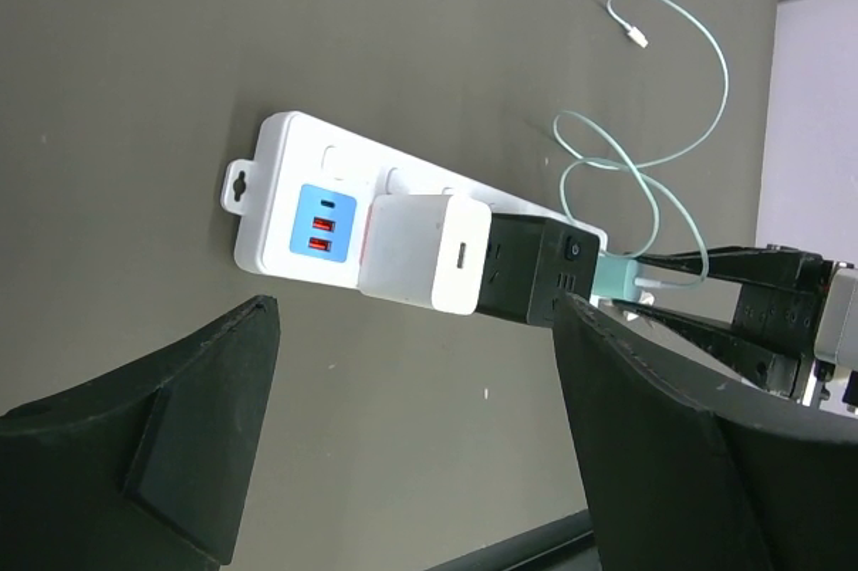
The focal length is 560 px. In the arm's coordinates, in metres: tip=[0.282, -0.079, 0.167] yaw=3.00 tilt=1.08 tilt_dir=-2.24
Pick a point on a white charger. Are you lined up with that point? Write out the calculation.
White charger: pixel (424, 250)
Where the gripper would land if lowered straight down: (200, 277)
Offset right in the image: about 0.075 m
Offset up in the image: about 0.012 m
Image right, in the arm's axes = (cos(yaw), sin(yaw)) = (cos(3.00), sin(3.00)) = (-0.990, 0.141)
Image up, in the arm's axes = (-sin(yaw), cos(yaw)) = (-0.141, -0.990)
Move = offset right * image right + offset up * image up = 0.075 * (-0.990, 0.141) + 0.012 * (-0.141, -0.990) = (-0.076, -0.001) m
New position = tip + move = (0.282, -0.079) + (-0.076, -0.001) = (0.206, -0.080) m
Length of the move = sqrt((-0.076)^2 + (-0.001)^2) = 0.076 m
Lined up (within 0.02 m)? 0.076 >= 0.02, so no
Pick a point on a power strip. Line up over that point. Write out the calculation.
Power strip: pixel (313, 179)
Where the gripper would land if lowered straight down: (200, 277)
Offset right in the image: about 0.043 m
Offset up in the image: about 0.047 m
Image right, in the arm's axes = (cos(yaw), sin(yaw)) = (cos(3.00), sin(3.00)) = (-0.990, 0.141)
Image up, in the arm's axes = (-sin(yaw), cos(yaw)) = (-0.141, -0.990)
Move = offset right * image right + offset up * image up = 0.043 * (-0.990, 0.141) + 0.047 * (-0.141, -0.990) = (-0.049, -0.040) m
New position = tip + move = (0.282, -0.079) + (-0.049, -0.040) = (0.233, -0.119) m
Length of the move = sqrt((-0.049)^2 + (-0.040)^2) = 0.063 m
Lined up already (within 0.02 m)? 0.063 >= 0.02, so no
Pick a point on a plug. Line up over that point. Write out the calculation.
Plug: pixel (540, 257)
Where the gripper would land if lowered straight down: (200, 277)
Offset right in the image: about 0.147 m
Offset up in the image: about 0.007 m
Image right, in the arm's axes = (cos(yaw), sin(yaw)) = (cos(3.00), sin(3.00)) = (-0.990, 0.141)
Image up, in the arm's axes = (-sin(yaw), cos(yaw)) = (-0.141, -0.990)
Move = offset right * image right + offset up * image up = 0.147 * (-0.990, 0.141) + 0.007 * (-0.141, -0.990) = (-0.147, 0.014) m
New position = tip + move = (0.282, -0.079) + (-0.147, 0.014) = (0.135, -0.065) m
Length of the move = sqrt((-0.147)^2 + 0.014^2) = 0.148 m
Lined up already (within 0.02 m)? 0.148 >= 0.02, so no
